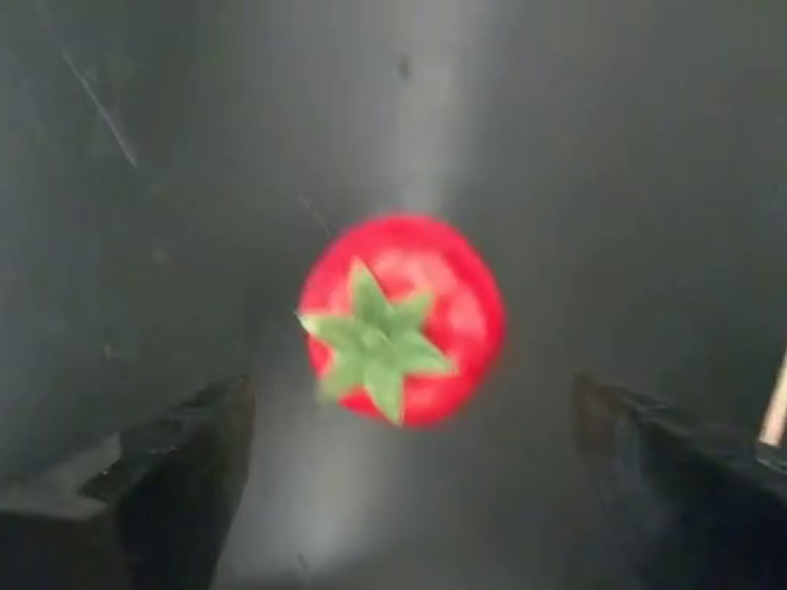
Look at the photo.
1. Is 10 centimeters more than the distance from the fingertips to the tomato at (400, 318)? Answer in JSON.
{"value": true}
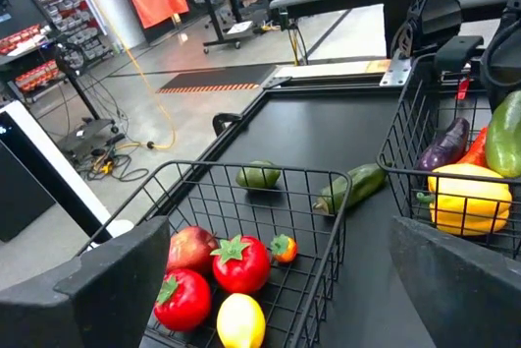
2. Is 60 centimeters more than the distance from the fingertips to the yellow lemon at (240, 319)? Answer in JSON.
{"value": true}
